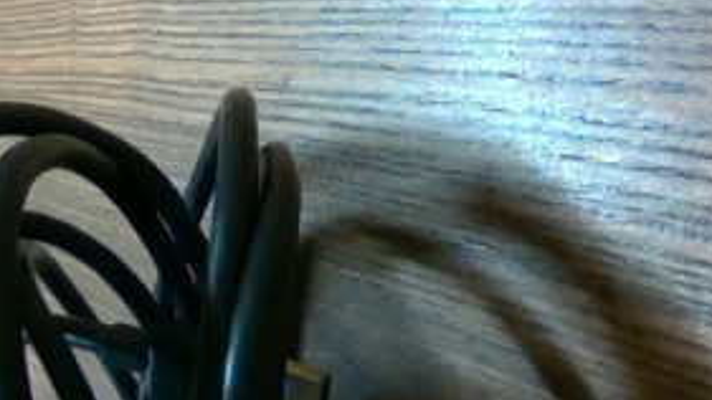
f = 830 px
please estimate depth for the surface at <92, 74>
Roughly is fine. It's about 0.23m away.
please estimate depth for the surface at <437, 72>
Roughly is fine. It's about 0.15m away.
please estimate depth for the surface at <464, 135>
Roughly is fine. It's about 0.14m away.
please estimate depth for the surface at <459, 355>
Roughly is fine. It's about 0.14m away.
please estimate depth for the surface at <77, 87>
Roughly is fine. It's about 0.24m away.
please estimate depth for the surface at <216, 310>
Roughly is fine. It's about 0.10m away.
